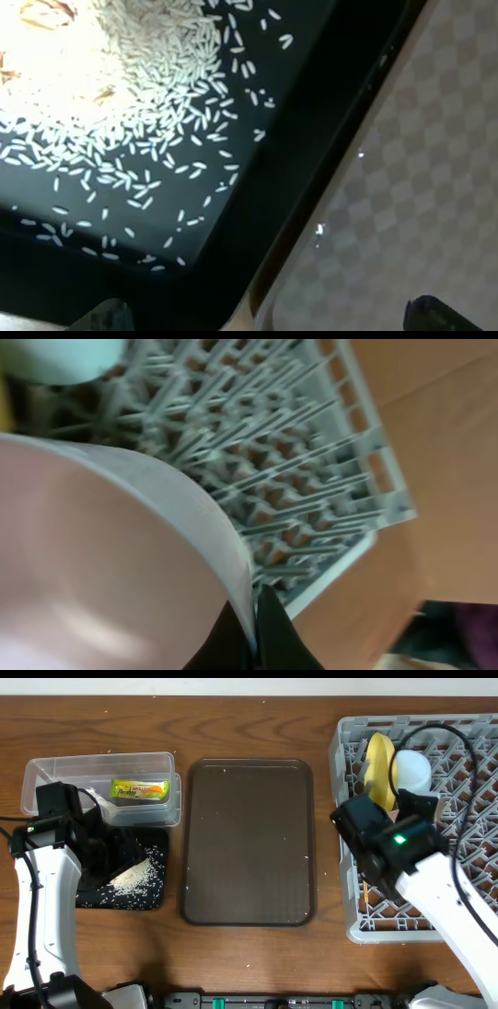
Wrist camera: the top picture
Please report the left/right offset of the black tray at 278,185 from the gripper.
Answer:
0.6cm to the right
How far into the scene is the black tray at 278,185, counting from the camera?
Answer:
20.7cm
